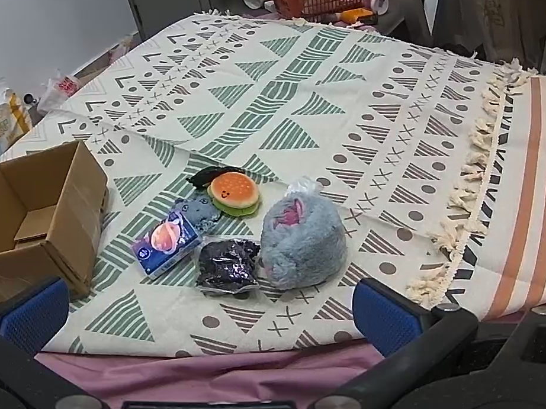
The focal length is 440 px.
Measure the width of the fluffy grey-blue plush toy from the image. 7.7 cm or so.
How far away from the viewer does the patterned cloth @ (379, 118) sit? About 55.2 cm.
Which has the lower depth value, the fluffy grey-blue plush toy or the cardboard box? The fluffy grey-blue plush toy is nearer the lens.
